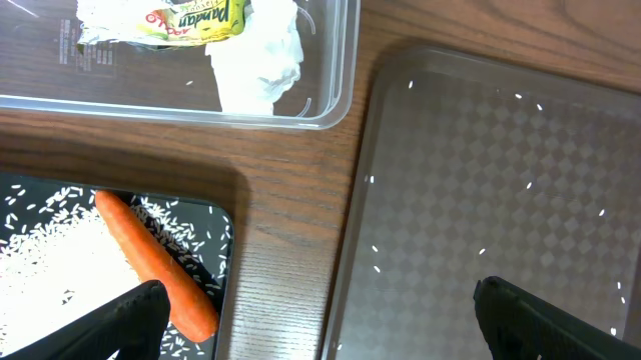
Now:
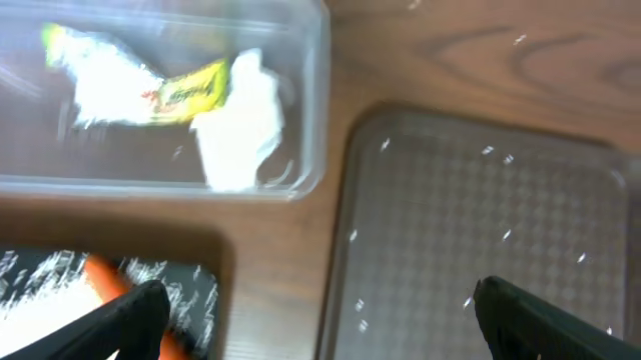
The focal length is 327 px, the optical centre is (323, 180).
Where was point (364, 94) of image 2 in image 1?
[391, 27]
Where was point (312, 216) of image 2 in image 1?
[331, 156]
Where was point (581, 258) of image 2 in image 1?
[601, 212]
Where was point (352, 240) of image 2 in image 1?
[370, 183]
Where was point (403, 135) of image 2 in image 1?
[430, 75]
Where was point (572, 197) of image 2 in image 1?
[601, 150]
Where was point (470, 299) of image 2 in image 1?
[485, 247]
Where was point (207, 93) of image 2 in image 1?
[222, 17]
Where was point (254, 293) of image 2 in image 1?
[269, 232]
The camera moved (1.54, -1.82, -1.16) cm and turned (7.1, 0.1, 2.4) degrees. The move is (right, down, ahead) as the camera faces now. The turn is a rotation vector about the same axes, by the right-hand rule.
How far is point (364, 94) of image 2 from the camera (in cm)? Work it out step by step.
Match in image 1: (391, 27)
Lens distortion: small
With the camera's turn undone = (391, 27) rotated by (-7.1, -0.1, -2.4) degrees = (382, 71)
Parallax in y = 71 − 94 = -23 px
Pixels from centre = 71 − 180 = -109 px
Depth = (focal length × move down − pixels from centre × move ahead) ÷ parallax = (327 × (-1.82) − (-109) × (-1.16)) ÷ (-23) = (-595.14 − 126.44) ÷ (-23) = -721.58 ÷ (-23) = 31.4 cm
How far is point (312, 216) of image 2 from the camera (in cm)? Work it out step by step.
Match in image 1: (331, 156)
Lens distortion: small
With the camera's turn undone = (331, 156) rotated by (-7.1, -0.1, -2.4) degrees = (330, 196)
Parallax in y = 196 − 216 = -20 px
Pixels from centre = 196 − 180 = 16 px
Depth = (focal length × move down − pixels from centre × move ahead) ÷ parallax = (327 × (-1.82) − 16 × (-1.16)) ÷ (-20) = (-595.14 − (-18.56)) ÷ (-20) = -576.58 ÷ (-20) = 28.8 cm
